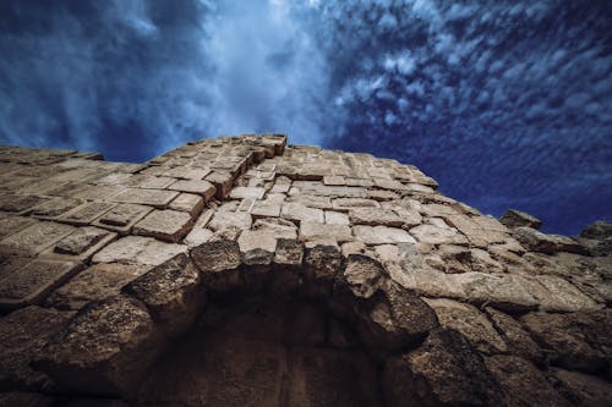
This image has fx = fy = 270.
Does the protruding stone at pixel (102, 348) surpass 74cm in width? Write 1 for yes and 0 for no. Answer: 0
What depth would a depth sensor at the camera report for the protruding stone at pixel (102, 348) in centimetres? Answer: ~116.1cm.
